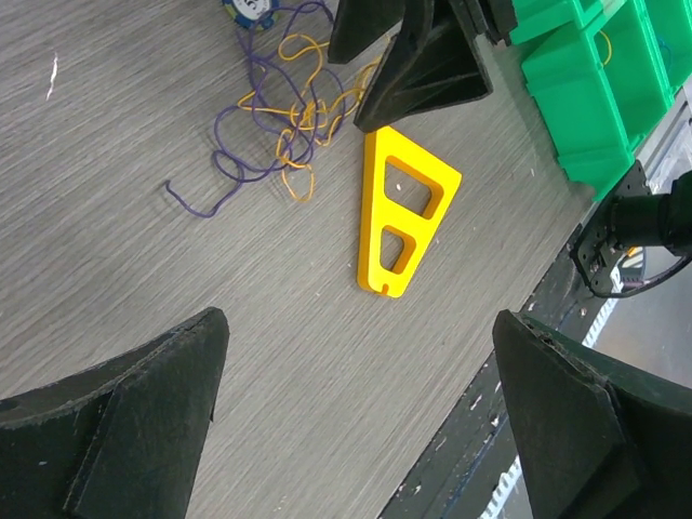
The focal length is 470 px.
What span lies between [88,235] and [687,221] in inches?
21.12

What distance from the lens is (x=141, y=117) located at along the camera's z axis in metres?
0.28

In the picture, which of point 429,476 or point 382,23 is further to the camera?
point 429,476

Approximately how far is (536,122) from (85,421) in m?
0.51

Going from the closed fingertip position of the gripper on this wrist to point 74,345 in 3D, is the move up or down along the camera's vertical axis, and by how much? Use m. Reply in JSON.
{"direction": "down", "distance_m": 0.028}

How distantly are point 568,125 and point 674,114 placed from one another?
349mm

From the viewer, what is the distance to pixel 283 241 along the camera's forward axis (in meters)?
0.33

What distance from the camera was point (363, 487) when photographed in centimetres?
36.8

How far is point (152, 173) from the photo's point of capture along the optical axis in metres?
0.29

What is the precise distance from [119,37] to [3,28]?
0.174ft

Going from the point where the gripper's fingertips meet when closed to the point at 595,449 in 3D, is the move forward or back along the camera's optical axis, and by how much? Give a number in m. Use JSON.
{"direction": "back", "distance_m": 0.067}

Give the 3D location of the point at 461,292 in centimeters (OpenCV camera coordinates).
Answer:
(10.7, 3.1, 42.8)

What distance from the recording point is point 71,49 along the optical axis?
10.41 inches

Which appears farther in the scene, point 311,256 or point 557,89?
point 557,89

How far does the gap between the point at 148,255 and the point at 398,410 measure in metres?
0.23

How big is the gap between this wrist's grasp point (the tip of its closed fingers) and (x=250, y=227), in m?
0.19

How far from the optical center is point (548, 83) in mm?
457

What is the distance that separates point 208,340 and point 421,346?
0.964ft

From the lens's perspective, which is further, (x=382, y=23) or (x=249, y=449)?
(x=249, y=449)

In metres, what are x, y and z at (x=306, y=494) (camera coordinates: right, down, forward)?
(-0.028, 0.171, 0.341)

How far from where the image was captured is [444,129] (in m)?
0.42

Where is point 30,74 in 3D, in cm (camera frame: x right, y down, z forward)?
(-16.5, -9.7, 25.4)

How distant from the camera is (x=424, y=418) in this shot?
40.3 centimetres

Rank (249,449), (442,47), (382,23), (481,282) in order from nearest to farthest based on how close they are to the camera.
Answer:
(442,47)
(382,23)
(249,449)
(481,282)

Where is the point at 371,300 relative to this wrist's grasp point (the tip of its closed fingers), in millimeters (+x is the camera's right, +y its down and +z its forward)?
(14, 14, 224)

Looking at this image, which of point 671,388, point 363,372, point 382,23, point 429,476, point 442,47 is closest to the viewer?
point 671,388

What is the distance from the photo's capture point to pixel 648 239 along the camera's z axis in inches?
20.53
